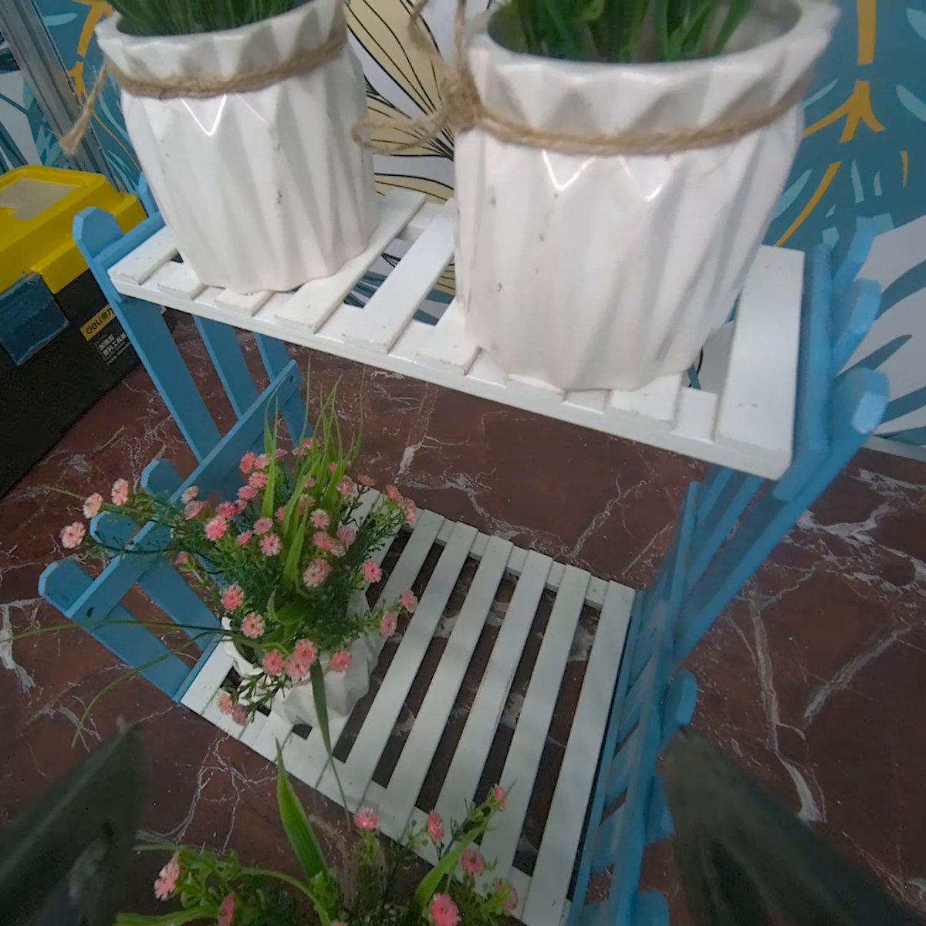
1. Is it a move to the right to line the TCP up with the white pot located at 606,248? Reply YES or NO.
YES
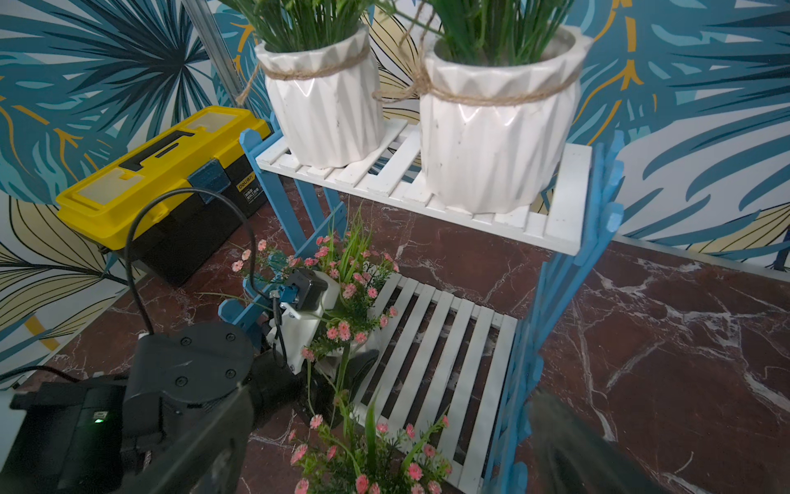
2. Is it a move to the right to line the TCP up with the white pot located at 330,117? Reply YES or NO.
NO
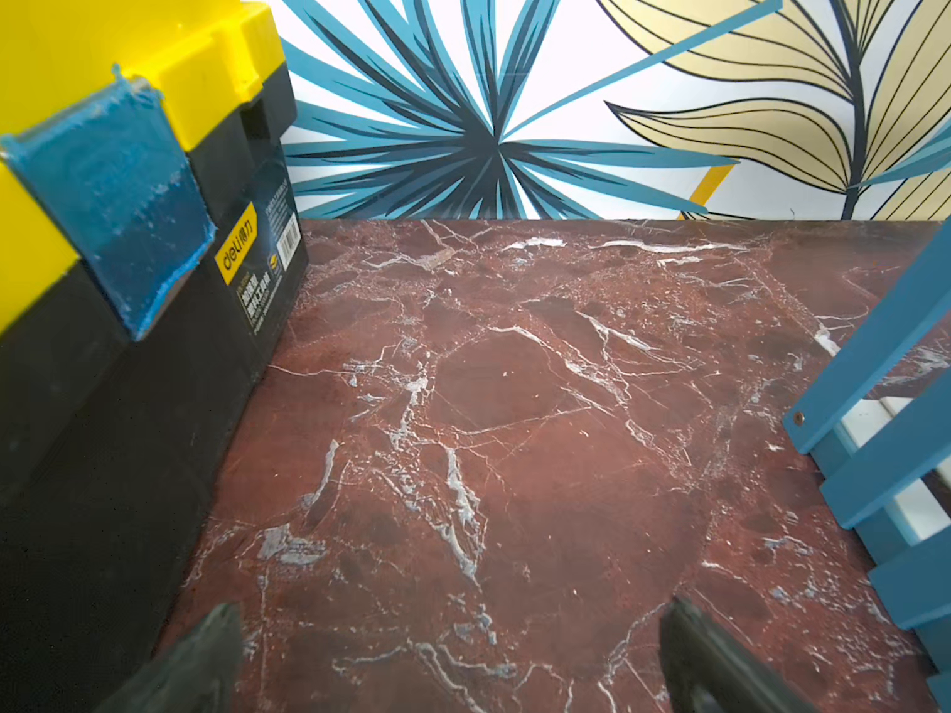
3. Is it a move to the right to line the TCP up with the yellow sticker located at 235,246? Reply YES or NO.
NO
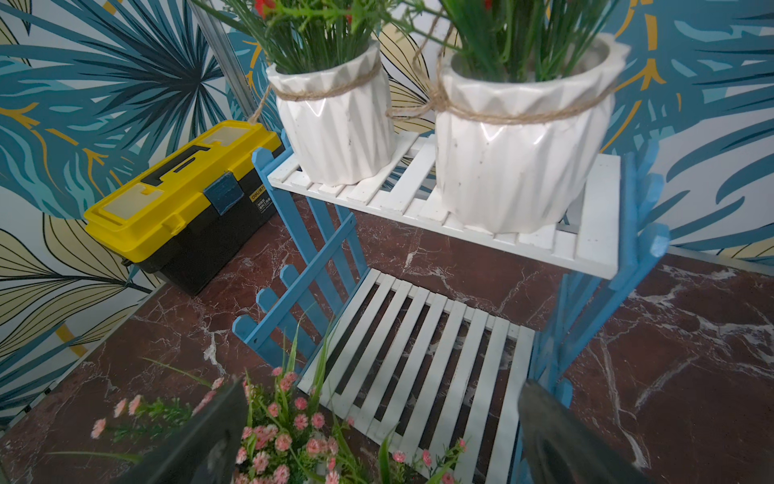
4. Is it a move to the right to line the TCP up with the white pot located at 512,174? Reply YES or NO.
YES
